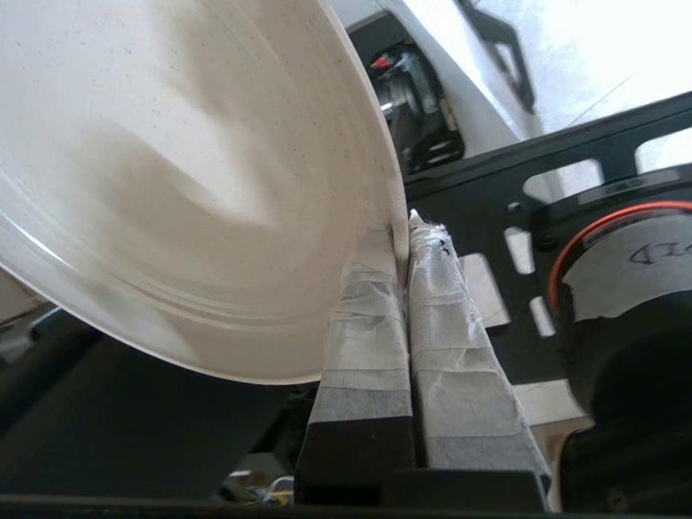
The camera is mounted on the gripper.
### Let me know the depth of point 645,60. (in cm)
It's 87.7cm away.

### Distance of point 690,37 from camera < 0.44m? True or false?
false

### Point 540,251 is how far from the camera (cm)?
It's about 23.9cm away.

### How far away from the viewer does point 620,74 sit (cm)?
About 90.5cm.

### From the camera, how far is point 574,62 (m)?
The camera is 0.917m from point 574,62.

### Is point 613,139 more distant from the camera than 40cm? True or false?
false

